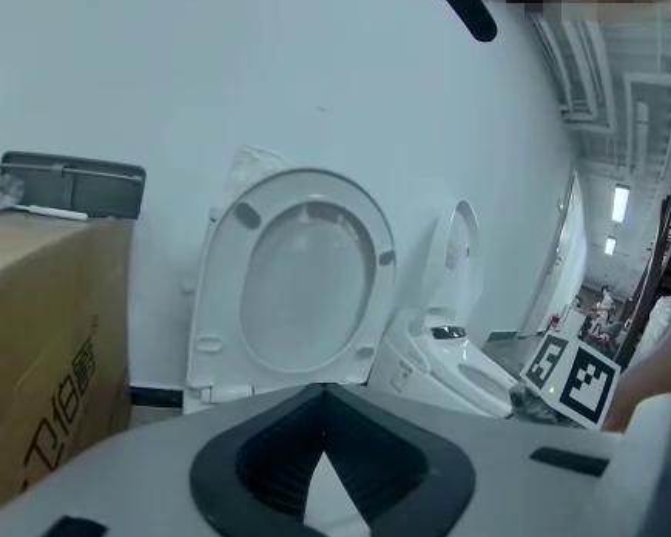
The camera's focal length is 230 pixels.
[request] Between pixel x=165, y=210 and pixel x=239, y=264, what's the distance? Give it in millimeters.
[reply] 357 millimeters
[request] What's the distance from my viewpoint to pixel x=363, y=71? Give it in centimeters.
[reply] 60.1 centimeters
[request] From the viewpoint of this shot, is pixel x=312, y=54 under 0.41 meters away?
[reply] no
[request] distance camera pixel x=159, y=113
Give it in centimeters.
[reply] 40.1 centimeters
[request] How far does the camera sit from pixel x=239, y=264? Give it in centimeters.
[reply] 31.2 centimeters
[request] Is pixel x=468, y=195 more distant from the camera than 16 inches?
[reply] yes
